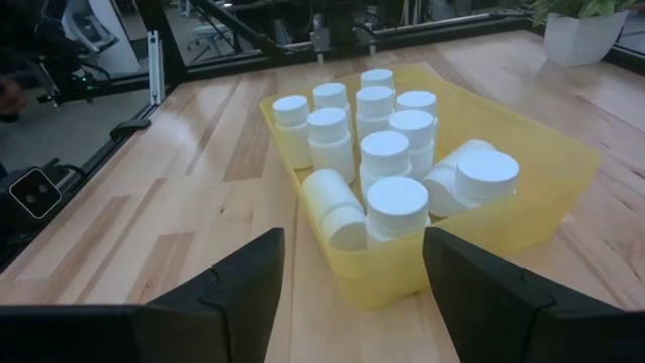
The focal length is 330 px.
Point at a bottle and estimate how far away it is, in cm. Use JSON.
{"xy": [330, 137], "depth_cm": 28.9}
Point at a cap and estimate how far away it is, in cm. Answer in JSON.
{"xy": [289, 106], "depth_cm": 32.6}
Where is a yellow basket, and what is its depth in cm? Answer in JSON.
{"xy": [379, 272], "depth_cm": 19.0}
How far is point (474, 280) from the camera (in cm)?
7.5
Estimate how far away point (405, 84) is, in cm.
38.5
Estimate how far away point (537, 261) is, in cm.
22.8
